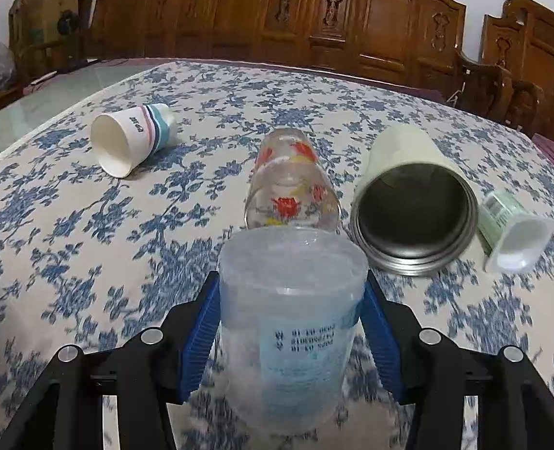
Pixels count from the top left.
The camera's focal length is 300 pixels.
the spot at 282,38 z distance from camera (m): 1.155
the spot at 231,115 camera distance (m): 0.408
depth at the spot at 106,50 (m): 1.391
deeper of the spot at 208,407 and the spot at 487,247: spot at 487,247
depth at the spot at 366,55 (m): 1.094
